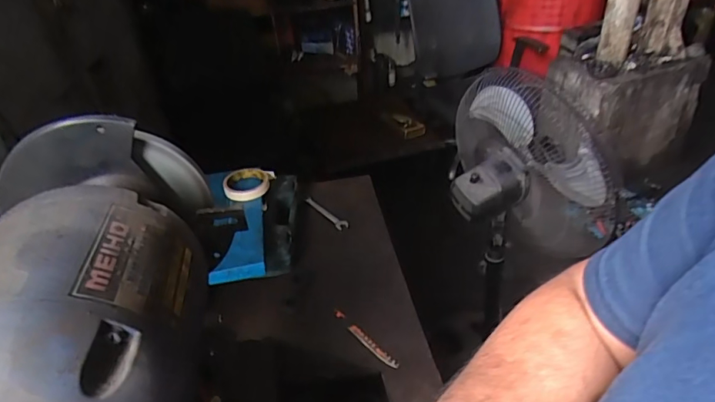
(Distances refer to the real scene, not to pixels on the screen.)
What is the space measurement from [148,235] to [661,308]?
291 millimetres

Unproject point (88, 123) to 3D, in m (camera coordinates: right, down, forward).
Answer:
(-0.191, -0.055, 0.334)

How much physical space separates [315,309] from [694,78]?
7.564 ft

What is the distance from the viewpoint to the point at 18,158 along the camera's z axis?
1.122 feet

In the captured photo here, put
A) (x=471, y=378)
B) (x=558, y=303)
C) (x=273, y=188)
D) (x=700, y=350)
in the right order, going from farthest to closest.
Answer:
(x=273, y=188)
(x=558, y=303)
(x=471, y=378)
(x=700, y=350)

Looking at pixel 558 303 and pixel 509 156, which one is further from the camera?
pixel 509 156

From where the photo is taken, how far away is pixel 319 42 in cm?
269.3

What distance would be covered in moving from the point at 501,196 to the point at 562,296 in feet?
2.472

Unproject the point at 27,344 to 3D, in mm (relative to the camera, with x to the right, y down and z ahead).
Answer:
(-142, 62, 202)

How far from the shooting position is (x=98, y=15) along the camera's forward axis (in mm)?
1693

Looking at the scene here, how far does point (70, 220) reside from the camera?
0.266 meters

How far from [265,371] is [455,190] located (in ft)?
2.458

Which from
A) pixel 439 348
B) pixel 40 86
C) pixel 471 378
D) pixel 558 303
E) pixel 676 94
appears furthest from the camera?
pixel 676 94

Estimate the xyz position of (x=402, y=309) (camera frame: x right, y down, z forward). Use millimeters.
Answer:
(78, 185, 816)

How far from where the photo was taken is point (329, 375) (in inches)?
17.35

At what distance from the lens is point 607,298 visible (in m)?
0.325

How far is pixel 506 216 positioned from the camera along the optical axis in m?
1.197

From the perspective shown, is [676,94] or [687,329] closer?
[687,329]

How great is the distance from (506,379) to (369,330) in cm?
47.9

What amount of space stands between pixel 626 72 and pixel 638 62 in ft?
0.441

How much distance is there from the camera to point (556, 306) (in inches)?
13.79

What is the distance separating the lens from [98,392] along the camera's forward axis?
21.2 cm

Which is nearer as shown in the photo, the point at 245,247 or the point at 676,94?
the point at 245,247
